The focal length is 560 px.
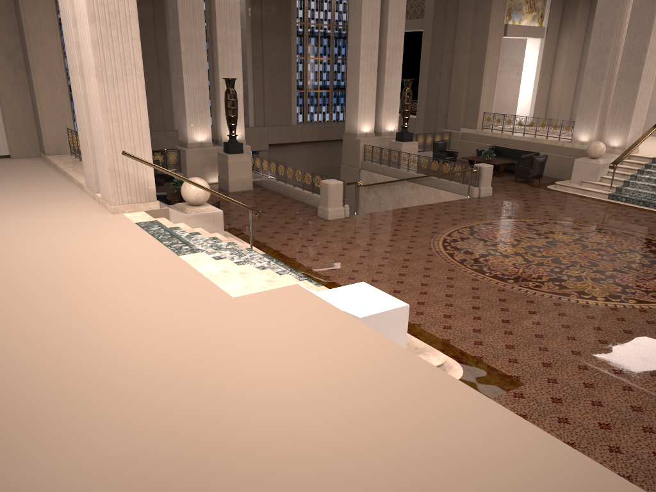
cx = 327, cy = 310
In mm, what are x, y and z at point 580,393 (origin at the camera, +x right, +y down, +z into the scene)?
(2692, 885, 6027)

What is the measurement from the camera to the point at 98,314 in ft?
17.4

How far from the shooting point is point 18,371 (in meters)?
4.32

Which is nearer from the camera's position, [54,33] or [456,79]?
[54,33]

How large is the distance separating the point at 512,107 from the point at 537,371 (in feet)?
73.0

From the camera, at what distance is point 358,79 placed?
17.9 metres

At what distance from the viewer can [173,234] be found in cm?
779

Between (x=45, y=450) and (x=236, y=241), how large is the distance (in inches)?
265

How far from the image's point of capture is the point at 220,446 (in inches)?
139

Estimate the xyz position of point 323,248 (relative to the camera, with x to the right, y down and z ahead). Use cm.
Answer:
(-9, -116, 1055)

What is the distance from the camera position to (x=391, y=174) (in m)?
17.5

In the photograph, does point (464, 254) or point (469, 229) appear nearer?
point (464, 254)

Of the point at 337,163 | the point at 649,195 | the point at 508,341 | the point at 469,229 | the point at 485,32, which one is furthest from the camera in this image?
the point at 337,163

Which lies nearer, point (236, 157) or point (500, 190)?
point (236, 157)

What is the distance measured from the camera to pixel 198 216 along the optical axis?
953 centimetres

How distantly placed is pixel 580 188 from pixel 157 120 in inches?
592

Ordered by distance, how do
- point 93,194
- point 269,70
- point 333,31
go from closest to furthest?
1. point 93,194
2. point 269,70
3. point 333,31

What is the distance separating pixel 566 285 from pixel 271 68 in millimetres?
18015

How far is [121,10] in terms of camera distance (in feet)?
25.8

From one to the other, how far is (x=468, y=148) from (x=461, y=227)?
9541 mm

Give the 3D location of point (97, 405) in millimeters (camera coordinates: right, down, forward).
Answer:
(-1597, 659, 3913)

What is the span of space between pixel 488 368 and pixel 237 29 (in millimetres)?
12719

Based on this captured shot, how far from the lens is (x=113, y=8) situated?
7809mm
